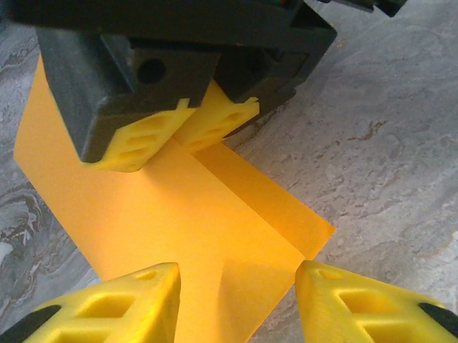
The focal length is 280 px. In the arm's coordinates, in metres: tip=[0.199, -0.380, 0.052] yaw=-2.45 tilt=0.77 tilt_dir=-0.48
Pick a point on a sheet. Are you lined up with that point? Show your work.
Sheet: pixel (179, 215)
Where the gripper would land if lowered straight down: (239, 276)
Error right in the picture ≈ -0.024 m
Error up in the picture ≈ 0.021 m
Picture right, in the arm's axes = (cos(yaw), sin(yaw)) = (cos(-2.45), sin(-2.45)) = (-0.770, -0.638)
Picture up, in the arm's axes = (-sin(yaw), cos(yaw)) = (0.638, -0.770)
Move = error right * picture right + error up * picture up = -0.024 * (-0.770, -0.638) + 0.021 * (0.638, -0.770) = (0.032, -0.001) m
New position = tip + move = (0.199, -0.380) + (0.032, -0.001) = (0.231, -0.381) m
Distance to move = sqrt(0.032^2 + (-0.001)^2) = 0.032 m
Lined up (within 0.02 m)? 0.032 >= 0.02, so no
